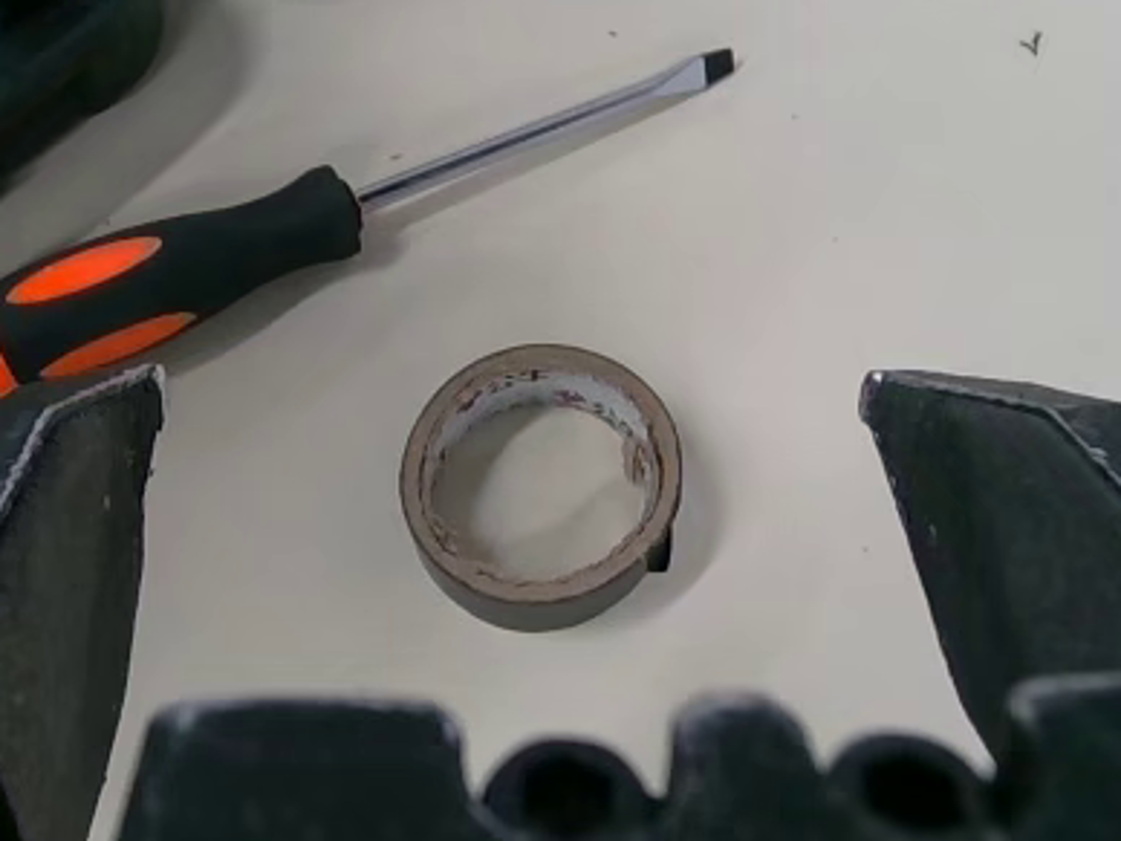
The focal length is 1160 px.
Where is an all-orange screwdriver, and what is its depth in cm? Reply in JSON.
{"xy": [114, 296], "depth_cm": 22.0}
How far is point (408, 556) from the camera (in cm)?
21.4
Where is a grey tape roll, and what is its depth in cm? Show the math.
Location: (567, 377)
Edge pixels: (540, 348), (540, 631)
Size in pixels = 631 - 348 = 283 px
True size ≈ 5.1 cm
Distance from the camera = focal length × true size / size in pixels = 1160 × 5.1 / 283 = 20.9 cm
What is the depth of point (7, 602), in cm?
6.5
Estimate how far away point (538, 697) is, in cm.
19.7
